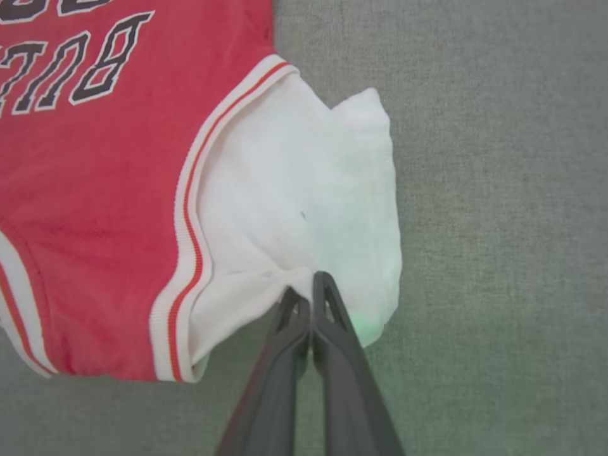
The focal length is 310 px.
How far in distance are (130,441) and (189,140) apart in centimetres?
15.0

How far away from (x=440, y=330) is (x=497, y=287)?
3.1 centimetres

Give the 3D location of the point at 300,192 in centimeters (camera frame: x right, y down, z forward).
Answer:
(-0.2, -1.5, 13.7)

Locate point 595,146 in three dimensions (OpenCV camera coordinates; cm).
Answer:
(13.9, -3.9, 14.5)

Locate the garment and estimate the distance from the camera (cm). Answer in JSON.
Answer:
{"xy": [56, 158], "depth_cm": 16.6}

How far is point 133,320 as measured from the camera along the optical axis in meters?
0.133

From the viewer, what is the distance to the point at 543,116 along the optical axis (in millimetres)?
151

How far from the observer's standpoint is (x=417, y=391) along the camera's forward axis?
0.435 feet

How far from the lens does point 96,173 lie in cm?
16.1

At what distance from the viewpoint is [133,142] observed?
0.164 m

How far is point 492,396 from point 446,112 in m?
0.131

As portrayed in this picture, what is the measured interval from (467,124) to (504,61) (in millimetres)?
44

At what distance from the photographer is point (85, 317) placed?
0.139m

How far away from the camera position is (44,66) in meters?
0.181

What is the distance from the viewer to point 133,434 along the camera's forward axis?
14.8 cm
